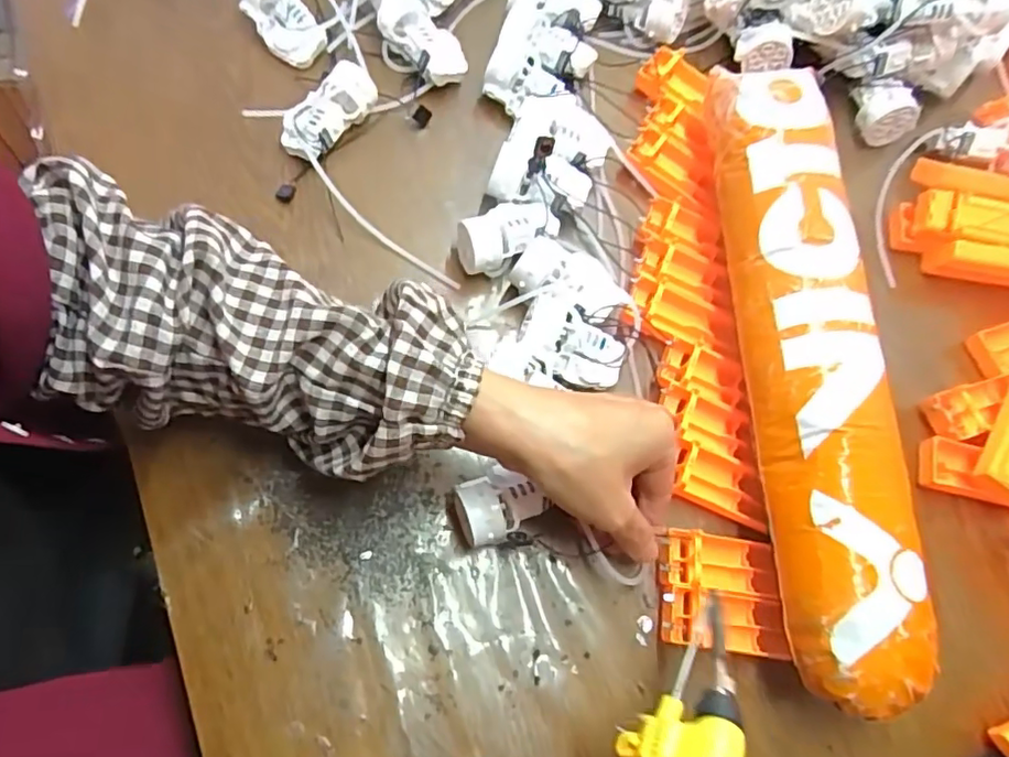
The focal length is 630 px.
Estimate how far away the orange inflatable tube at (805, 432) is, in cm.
37.7
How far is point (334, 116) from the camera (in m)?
0.43
